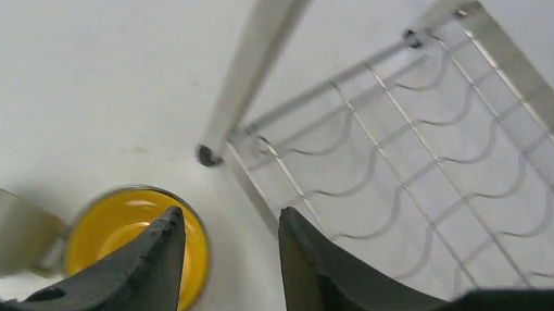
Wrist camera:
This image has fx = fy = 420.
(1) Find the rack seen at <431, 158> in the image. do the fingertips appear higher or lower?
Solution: Lower.
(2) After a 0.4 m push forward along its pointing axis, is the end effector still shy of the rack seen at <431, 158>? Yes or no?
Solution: No.
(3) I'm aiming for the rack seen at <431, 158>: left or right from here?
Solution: right
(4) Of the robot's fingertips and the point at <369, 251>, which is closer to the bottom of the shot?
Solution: The point at <369, 251>.
